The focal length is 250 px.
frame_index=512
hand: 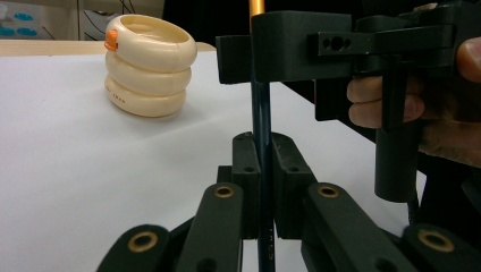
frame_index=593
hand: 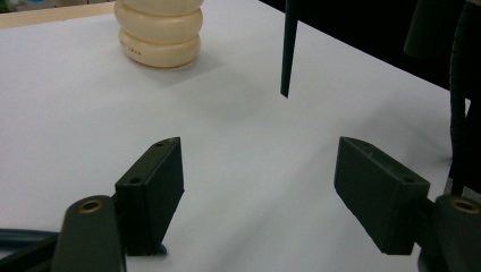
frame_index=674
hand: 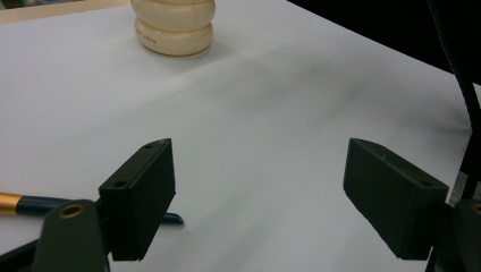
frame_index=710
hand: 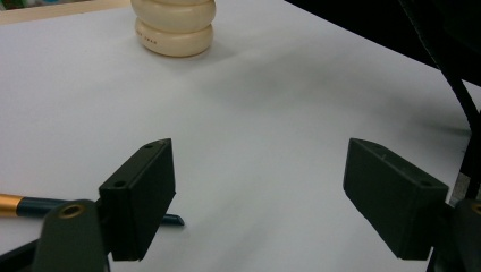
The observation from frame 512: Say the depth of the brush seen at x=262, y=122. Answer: 8.6 centimetres
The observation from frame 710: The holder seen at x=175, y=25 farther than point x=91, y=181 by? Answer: 9.9 centimetres
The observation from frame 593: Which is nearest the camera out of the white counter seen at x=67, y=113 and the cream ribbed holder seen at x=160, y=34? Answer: The white counter
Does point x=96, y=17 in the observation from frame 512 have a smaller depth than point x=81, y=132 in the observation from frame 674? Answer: Nope
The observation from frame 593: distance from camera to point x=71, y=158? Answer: 19.9 centimetres
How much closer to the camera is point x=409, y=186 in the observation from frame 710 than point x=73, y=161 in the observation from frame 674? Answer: 12.0 centimetres
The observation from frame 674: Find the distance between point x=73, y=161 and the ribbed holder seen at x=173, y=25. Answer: 18.2 centimetres
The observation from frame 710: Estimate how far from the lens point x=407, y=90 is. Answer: 36.0 centimetres
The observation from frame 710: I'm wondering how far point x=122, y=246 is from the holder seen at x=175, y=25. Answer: 26.7 centimetres
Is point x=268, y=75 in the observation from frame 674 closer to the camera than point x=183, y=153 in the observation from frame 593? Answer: Nope
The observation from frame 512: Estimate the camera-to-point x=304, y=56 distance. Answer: 7.4 centimetres
